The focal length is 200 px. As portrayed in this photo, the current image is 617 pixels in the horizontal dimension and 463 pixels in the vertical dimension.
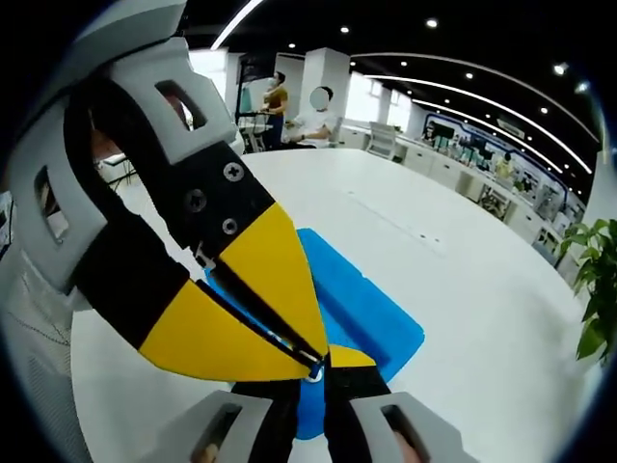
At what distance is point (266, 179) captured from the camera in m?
0.49

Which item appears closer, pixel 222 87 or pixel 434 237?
pixel 434 237

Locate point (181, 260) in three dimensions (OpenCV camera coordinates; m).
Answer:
(-0.174, 0.020, 0.236)

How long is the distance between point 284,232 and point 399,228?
0.36 meters

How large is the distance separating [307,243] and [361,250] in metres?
0.10

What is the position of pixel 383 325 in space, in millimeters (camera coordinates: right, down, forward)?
(63, 70, 162)

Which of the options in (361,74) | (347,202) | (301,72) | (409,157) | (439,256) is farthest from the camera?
(361,74)

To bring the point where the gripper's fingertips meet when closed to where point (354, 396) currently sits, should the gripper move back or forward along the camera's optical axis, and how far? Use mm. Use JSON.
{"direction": "back", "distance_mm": 68}

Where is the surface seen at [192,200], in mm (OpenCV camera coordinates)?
(-30, -12, 45)

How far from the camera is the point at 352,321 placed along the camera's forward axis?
0.19 m

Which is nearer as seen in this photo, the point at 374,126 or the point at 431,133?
the point at 374,126

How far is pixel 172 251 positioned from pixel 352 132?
9.998ft

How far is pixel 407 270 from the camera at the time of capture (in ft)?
0.89

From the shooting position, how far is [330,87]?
2842mm

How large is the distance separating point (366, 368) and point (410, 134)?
6.44 meters

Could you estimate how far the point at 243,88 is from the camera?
1.26 m

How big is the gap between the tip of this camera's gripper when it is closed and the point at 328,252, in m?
0.10

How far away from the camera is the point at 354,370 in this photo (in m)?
0.07

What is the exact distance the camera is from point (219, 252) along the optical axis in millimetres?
47

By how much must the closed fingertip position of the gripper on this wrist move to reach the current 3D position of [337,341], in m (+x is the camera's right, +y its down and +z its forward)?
(0.021, 0.028, 0.050)

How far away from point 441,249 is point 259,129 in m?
2.17

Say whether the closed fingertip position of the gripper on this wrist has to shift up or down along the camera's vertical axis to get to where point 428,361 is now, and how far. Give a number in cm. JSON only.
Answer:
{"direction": "down", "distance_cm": 5.7}

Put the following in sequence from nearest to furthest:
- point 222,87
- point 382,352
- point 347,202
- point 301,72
point 382,352
point 347,202
point 222,87
point 301,72

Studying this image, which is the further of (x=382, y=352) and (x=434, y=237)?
(x=434, y=237)

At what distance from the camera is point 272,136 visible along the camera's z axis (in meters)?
2.12

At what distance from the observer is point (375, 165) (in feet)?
2.50

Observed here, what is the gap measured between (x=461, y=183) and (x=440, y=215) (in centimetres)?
221.6
